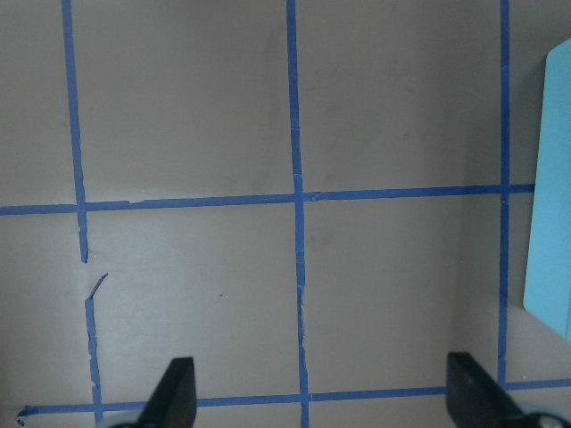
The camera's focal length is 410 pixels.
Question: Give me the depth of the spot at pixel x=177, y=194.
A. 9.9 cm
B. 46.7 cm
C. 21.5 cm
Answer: B

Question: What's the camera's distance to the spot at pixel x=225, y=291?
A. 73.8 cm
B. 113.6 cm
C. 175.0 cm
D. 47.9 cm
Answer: D

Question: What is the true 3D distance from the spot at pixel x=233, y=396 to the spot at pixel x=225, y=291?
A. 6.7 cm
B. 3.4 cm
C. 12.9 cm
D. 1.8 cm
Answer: C

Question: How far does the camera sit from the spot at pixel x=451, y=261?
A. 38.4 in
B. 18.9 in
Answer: B

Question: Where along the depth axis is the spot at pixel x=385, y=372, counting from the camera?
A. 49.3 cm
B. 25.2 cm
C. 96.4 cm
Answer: A

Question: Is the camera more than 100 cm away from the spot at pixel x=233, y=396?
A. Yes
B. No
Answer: B

